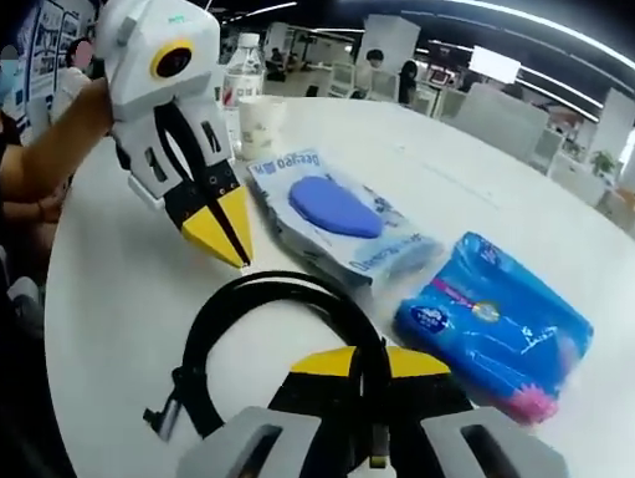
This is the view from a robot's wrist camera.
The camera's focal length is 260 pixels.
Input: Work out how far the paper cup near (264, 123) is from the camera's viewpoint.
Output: 30.7 centimetres
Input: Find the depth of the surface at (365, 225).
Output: 23.8 centimetres
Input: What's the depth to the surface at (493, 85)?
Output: 229.1 centimetres
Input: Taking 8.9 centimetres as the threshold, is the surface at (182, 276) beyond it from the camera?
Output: yep
